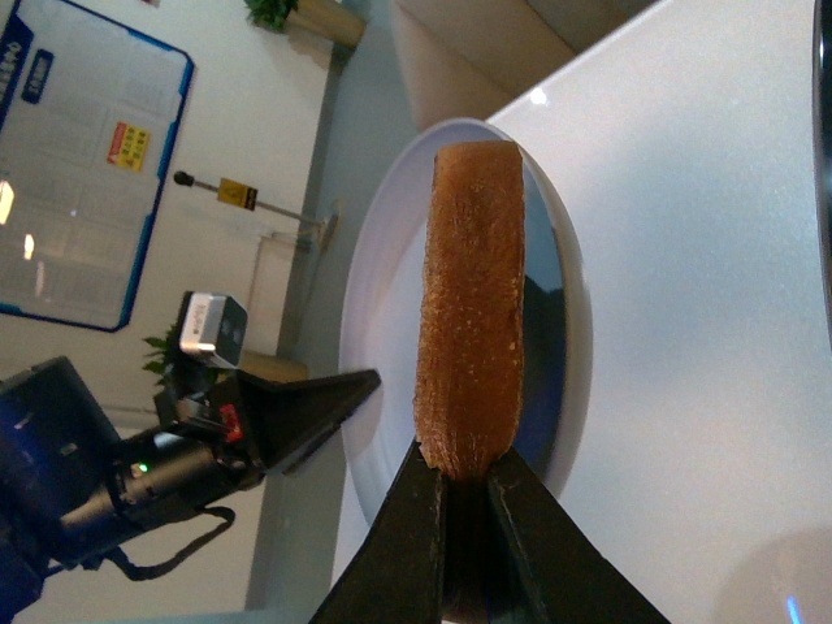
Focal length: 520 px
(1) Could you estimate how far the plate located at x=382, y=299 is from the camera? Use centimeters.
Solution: Estimated at 29 centimeters.
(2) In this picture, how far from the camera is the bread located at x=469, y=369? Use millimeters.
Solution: Around 86 millimeters.
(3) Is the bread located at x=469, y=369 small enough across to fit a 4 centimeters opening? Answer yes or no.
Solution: Yes.
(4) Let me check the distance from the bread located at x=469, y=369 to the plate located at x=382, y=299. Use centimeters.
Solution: That's roughly 21 centimeters.
